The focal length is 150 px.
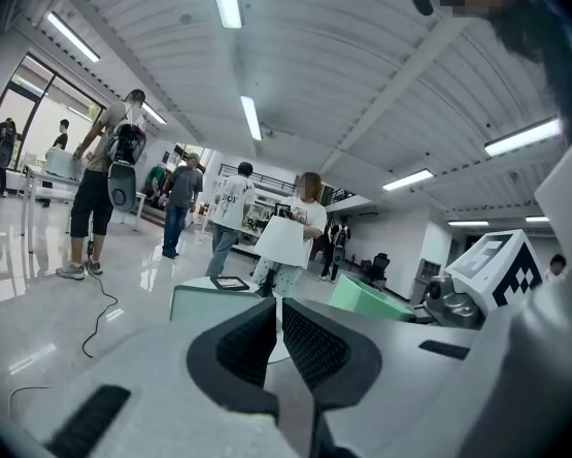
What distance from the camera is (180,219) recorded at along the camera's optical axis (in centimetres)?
208.9

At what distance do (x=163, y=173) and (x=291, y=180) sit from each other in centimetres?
421.1

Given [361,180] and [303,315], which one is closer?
[303,315]

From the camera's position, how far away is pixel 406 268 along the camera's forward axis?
12.725 ft

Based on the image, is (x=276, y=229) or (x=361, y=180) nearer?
(x=276, y=229)

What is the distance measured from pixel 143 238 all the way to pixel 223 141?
10.666 feet

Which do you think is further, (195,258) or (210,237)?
(210,237)

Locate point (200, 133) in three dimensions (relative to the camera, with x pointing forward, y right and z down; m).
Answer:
(3.599, -2.388, -2.677)

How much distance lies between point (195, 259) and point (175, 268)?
0.54 meters

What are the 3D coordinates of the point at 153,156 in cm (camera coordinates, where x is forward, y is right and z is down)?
(366.0, -414.4, -225.5)

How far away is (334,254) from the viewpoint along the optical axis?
3.73 metres

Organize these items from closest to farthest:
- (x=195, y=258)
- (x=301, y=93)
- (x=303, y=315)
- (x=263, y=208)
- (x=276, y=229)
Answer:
(x=303, y=315)
(x=276, y=229)
(x=301, y=93)
(x=195, y=258)
(x=263, y=208)

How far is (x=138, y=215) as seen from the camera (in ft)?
7.62

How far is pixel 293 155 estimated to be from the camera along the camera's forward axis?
370.5 cm

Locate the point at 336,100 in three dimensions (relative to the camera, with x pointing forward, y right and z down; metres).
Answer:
(1.725, 0.713, -1.757)

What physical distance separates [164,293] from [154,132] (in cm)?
490.4

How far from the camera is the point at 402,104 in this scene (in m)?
1.35

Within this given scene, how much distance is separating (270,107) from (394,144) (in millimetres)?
2192

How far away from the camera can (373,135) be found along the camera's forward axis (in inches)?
84.72

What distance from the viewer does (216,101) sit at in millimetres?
2217

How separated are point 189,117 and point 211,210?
2373 millimetres

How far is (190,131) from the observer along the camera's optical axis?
322.7cm

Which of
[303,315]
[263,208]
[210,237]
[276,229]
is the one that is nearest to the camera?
[303,315]
